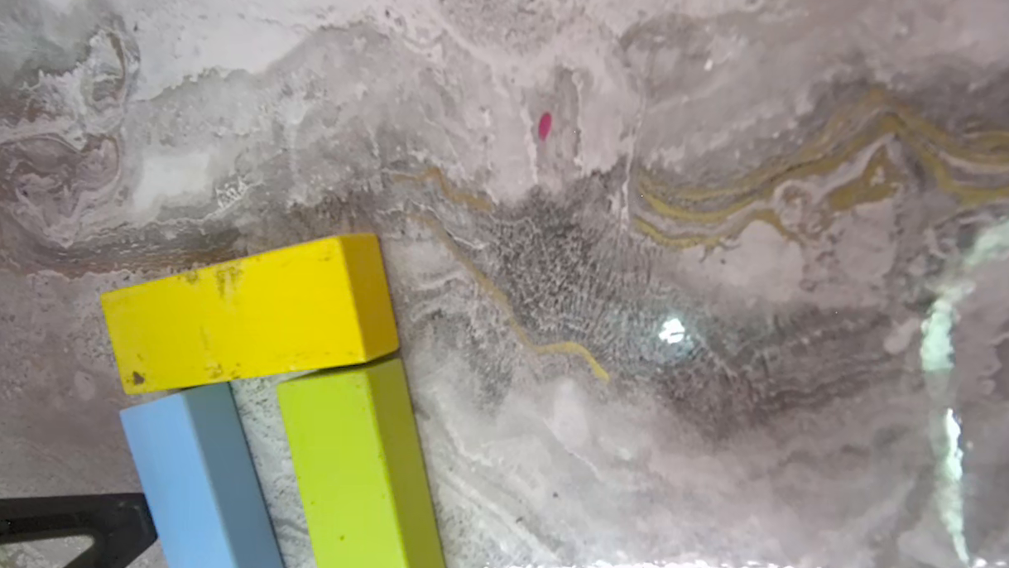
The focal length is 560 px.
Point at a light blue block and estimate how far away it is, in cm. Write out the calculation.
Pixel: (184, 431)
Endpoints: (152, 517), (258, 484)
Size in pixels = sqrt((258 - 152)^2 + (517 - 484)^2) = 111 px
True size: about 3.3 cm
Distance from the camera = focal length * true size / size in pixels = 560 * 3.3 / 111 = 16.6 cm
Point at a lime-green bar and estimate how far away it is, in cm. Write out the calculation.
Pixel: (349, 407)
Endpoints: (305, 509), (427, 481)
Size in pixels = sqrt((427 - 305)^2 + (509 - 481)^2) = 125 px
True size: about 3.2 cm
Distance from the camera = focal length * true size / size in pixels = 560 * 3.2 / 125 = 14.3 cm
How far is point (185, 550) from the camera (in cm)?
16.4
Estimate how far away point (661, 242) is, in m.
0.120
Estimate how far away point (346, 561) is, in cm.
14.4
